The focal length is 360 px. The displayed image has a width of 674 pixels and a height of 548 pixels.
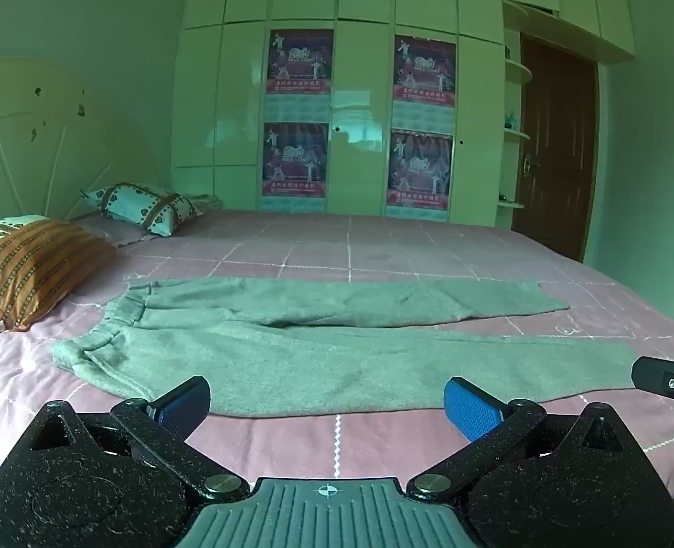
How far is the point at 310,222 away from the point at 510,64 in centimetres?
183.2

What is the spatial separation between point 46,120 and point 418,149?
1.933 m

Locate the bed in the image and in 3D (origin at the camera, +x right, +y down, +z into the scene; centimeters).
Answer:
[376, 250], at (10.7, -6.5, 97.5)

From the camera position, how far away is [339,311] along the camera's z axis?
1.979 feet

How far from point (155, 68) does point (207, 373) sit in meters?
1.986

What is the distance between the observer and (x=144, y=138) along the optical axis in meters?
1.636

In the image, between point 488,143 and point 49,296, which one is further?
point 488,143

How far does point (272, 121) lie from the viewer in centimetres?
199.8

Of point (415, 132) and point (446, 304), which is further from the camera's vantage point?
point (415, 132)

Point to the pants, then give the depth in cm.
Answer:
(328, 346), 47.2 cm

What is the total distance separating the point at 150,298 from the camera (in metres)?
0.542

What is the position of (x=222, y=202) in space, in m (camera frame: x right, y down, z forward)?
(-0.707, -0.452, 2.121)

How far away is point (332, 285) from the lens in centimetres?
71.3

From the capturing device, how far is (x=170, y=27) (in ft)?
5.373

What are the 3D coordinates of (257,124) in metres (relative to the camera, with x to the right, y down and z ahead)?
(-0.472, -0.907, 2.002)

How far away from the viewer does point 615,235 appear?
2.326 metres

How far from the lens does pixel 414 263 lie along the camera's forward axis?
88.9cm

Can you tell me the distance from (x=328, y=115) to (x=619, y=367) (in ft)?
6.466
